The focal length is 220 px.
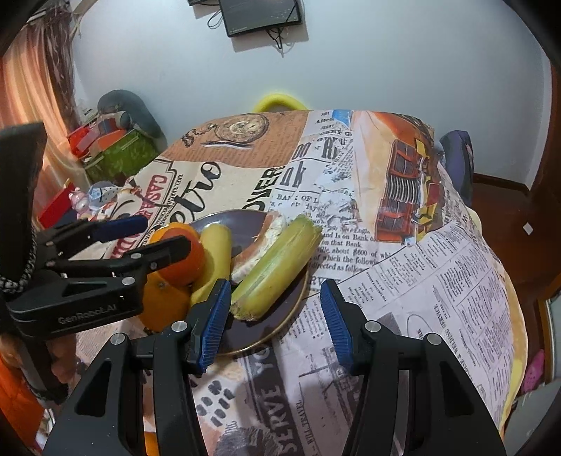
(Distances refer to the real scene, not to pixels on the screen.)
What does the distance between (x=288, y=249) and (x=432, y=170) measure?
0.328 m

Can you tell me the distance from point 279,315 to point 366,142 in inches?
12.99

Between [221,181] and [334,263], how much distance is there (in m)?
0.262

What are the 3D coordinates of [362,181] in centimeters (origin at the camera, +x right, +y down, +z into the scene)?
(13.0, -7.4, 29.3)

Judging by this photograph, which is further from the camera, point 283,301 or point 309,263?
point 309,263

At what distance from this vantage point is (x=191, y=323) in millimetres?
79

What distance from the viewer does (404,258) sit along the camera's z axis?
0.206 m

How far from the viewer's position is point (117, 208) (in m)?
0.347

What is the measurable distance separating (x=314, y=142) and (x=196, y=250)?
30.8 cm

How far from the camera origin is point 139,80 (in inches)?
40.23

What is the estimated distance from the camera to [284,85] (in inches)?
39.40

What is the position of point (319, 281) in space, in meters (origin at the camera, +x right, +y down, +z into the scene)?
(0.047, 0.050, 0.214)

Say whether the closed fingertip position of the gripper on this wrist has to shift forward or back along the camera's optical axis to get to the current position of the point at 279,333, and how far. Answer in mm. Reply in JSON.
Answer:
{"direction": "forward", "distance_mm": 56}

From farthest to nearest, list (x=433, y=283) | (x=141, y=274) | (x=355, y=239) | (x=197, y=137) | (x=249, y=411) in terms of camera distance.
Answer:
1. (x=197, y=137)
2. (x=355, y=239)
3. (x=433, y=283)
4. (x=249, y=411)
5. (x=141, y=274)

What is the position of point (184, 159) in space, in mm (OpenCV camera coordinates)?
(-204, -165, 445)

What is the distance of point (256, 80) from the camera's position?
1004 mm

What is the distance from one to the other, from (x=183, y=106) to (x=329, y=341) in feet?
4.951

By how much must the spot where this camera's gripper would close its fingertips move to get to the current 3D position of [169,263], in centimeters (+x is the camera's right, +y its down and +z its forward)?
(-7.0, -1.6, 0.3)

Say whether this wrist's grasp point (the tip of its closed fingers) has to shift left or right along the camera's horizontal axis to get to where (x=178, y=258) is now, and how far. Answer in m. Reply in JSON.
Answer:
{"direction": "left", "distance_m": 0.069}

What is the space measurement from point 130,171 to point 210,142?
1.155 metres

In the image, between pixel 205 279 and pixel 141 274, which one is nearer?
pixel 141 274

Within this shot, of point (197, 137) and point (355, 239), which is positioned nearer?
point (355, 239)

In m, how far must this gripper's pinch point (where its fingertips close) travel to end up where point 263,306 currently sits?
0.057

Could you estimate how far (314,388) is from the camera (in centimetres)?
14.4

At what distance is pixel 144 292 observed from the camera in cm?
17.0

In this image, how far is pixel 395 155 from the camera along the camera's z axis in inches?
12.21

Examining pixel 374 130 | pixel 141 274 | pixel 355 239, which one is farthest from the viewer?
pixel 374 130
